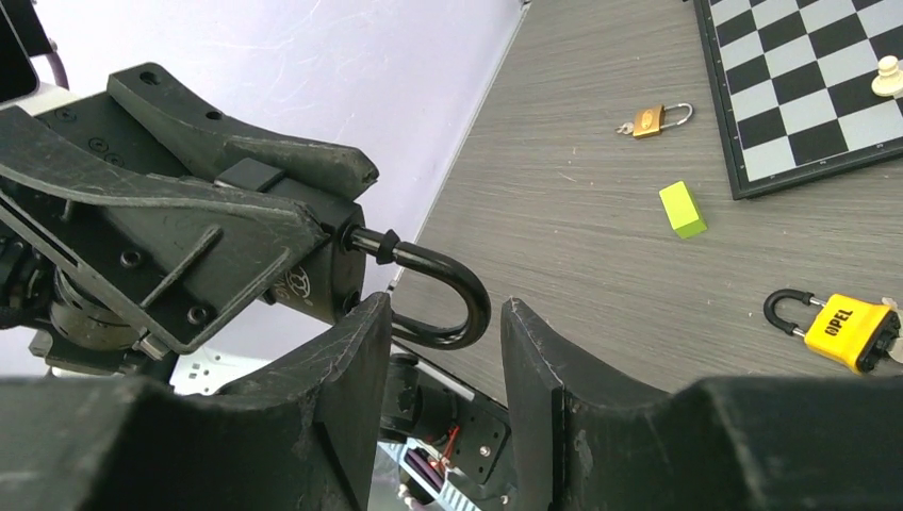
| tool tip to the yellow lock located at (851, 335) along axis | 8cm. |
| the yellow lock located at (851, 335) lateral position vs fingertips | Right by 28cm. |
